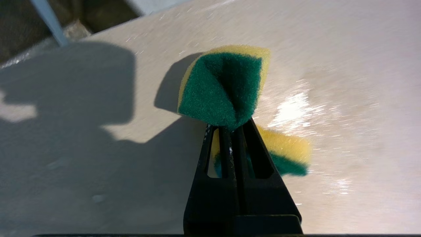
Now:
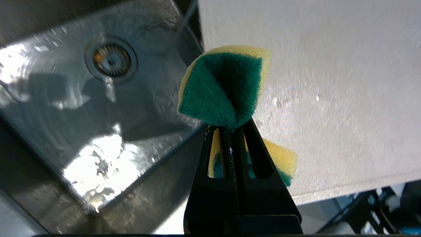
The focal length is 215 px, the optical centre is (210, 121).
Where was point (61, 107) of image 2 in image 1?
out of view
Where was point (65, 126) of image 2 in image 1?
out of view
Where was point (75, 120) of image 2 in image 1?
out of view
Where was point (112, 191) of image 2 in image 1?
out of view
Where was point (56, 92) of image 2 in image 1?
out of view
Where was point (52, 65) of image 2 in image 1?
out of view
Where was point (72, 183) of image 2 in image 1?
out of view
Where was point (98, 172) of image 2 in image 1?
out of view
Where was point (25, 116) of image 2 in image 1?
out of view
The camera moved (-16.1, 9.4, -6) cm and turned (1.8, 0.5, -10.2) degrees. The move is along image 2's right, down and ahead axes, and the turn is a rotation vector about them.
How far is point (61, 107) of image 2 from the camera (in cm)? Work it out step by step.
Same point in image 1: out of view, so can't triangulate
Depth ≈ 46.2 cm
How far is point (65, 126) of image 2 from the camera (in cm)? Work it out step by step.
Same point in image 1: out of view, so can't triangulate
Depth ≈ 46.0 cm
